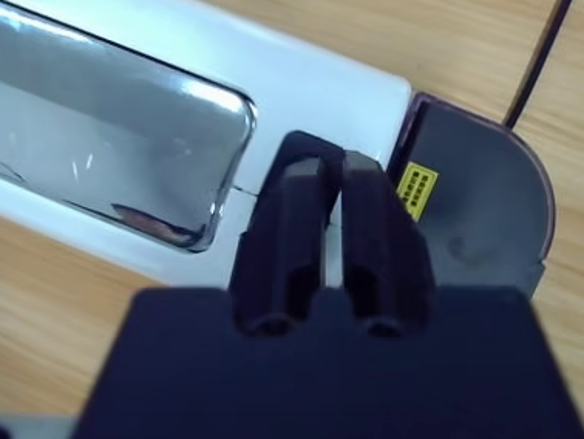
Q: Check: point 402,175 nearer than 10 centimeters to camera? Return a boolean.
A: false
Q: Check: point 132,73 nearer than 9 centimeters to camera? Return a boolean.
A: false
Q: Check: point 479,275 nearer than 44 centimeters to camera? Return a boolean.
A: true
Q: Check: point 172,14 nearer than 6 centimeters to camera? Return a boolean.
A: false
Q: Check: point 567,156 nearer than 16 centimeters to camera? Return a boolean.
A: false
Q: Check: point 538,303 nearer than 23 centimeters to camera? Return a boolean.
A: false
